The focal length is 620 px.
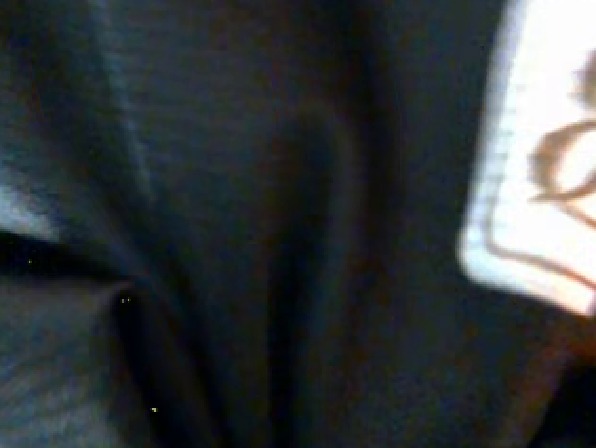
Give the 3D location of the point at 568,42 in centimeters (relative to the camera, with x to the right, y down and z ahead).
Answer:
(4.2, -2.8, 9.7)

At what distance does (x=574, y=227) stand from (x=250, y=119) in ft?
0.191

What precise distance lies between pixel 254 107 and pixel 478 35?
3.9 cm

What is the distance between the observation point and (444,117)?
106 mm

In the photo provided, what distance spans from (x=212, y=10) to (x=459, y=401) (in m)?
0.077

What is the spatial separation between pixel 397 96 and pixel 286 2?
25 millimetres

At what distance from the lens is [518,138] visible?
0.340 ft

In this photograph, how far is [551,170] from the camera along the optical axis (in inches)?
4.11

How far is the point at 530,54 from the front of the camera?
99mm

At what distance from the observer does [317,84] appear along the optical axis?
4.15 inches

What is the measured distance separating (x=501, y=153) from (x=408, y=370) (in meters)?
0.039

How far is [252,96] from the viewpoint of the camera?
4.10 inches

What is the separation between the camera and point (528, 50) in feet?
0.326

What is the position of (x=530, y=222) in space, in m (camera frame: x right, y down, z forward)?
(0.039, 0.000, 0.107)

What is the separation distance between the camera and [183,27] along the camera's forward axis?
0.347 ft

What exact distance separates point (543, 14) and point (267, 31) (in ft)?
0.145

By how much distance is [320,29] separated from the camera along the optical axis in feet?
0.349

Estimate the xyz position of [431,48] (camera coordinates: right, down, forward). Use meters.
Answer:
(0.022, -0.029, 0.104)
